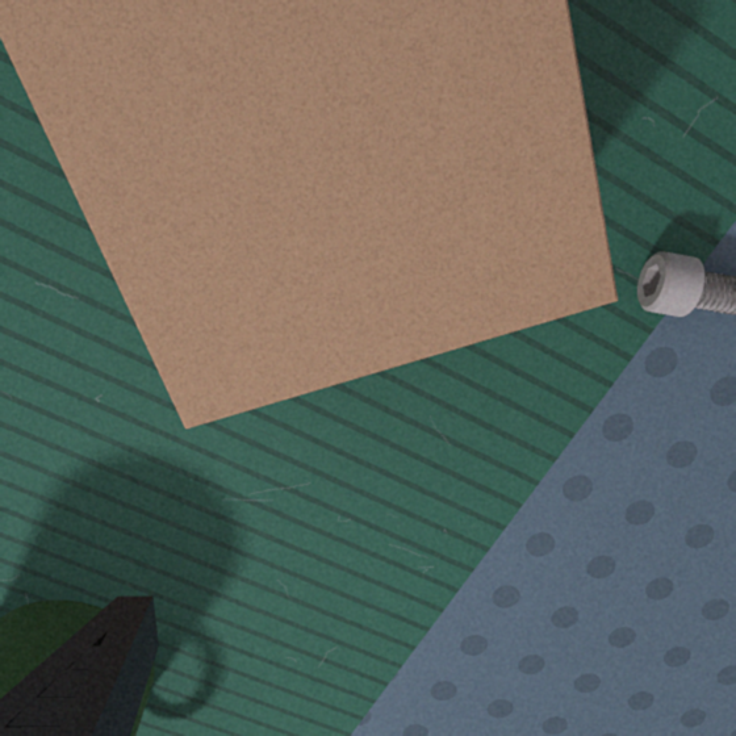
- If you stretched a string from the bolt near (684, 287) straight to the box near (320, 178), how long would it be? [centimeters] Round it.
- Around 16 centimeters.
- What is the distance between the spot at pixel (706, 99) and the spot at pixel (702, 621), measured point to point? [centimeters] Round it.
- Around 27 centimeters.
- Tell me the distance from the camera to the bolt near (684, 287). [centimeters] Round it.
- Around 26 centimeters.
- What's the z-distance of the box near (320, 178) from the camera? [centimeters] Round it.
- Around 18 centimeters.
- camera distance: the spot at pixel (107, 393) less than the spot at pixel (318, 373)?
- No.
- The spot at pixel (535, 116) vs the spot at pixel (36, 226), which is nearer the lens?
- The spot at pixel (535, 116).
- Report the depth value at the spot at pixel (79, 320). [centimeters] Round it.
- Around 29 centimeters.
